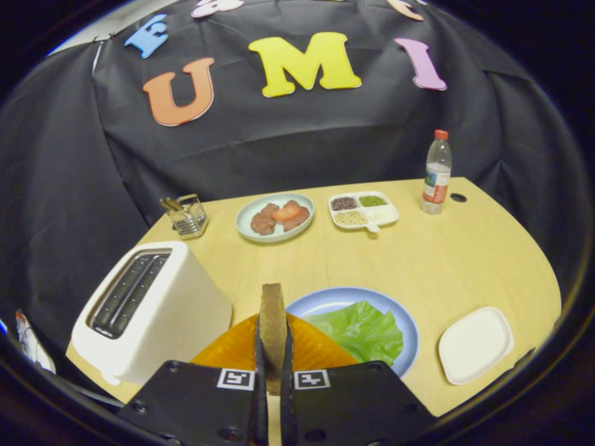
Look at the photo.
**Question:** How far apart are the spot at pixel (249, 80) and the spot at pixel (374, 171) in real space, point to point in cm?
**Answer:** 60.2 cm.

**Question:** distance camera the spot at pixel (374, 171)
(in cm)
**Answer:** 74.8 cm.

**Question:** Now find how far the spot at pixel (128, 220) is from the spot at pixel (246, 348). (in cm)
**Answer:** 97.0 cm.

